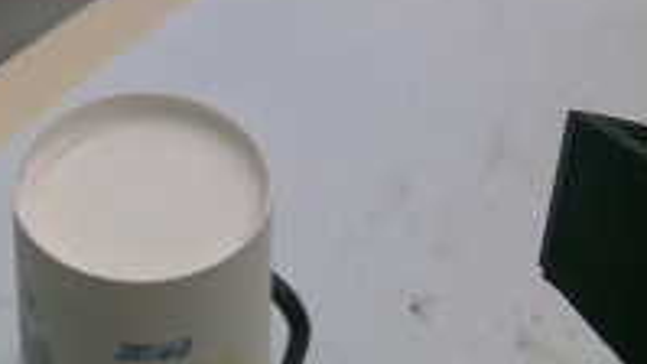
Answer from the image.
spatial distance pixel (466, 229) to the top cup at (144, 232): 298 millimeters
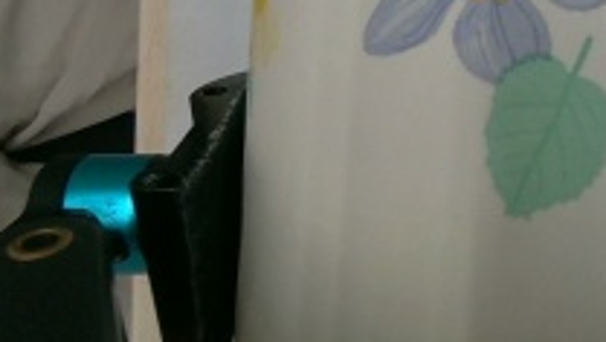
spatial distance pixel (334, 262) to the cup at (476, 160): 18 millimeters
